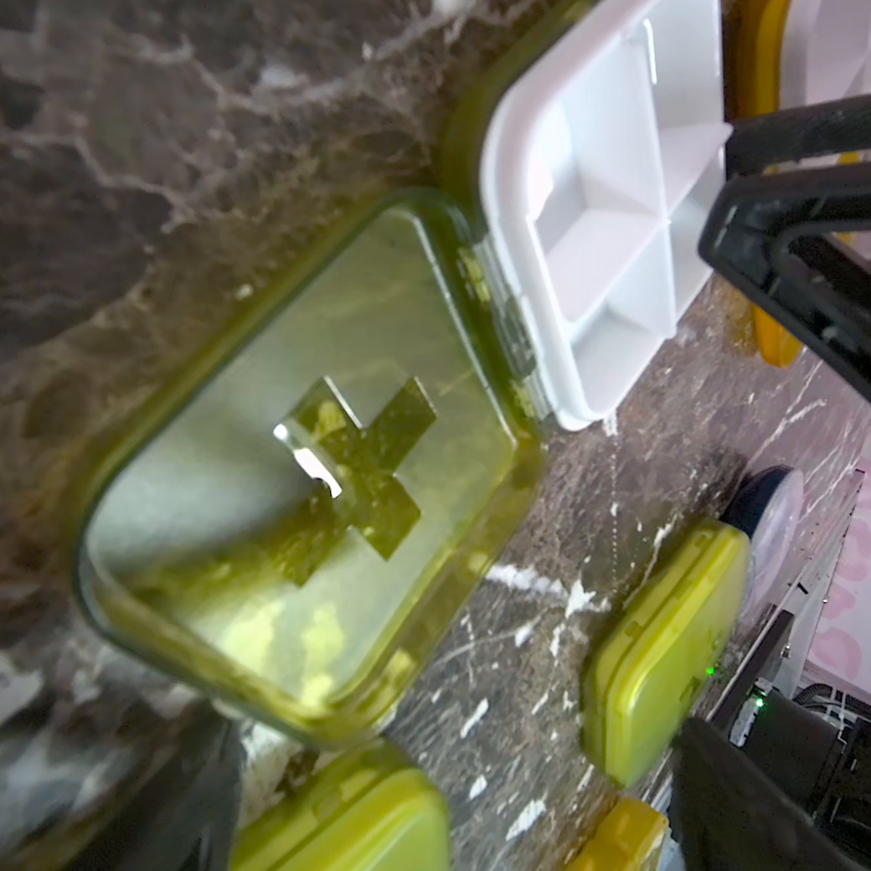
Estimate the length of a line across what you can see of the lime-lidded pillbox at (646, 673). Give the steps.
Real size ≈ 10.4 cm
Opposite edges: (591, 761), (739, 530)
Size in the image = √((739 - 591)² + (761 - 530)²) = 274 px
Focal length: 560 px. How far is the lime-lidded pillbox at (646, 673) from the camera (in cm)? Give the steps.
Depth = focal length × real size / size in the image = 560 × 10.4 / 274 = 21.3 cm
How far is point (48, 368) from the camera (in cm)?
6.3
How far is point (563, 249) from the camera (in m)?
0.105
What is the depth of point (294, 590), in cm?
9.6
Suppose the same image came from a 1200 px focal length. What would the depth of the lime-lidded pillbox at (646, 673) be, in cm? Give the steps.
Depth = focal length × real size / size in the image = 1200 × 10.4 / 274 = 45.5 cm
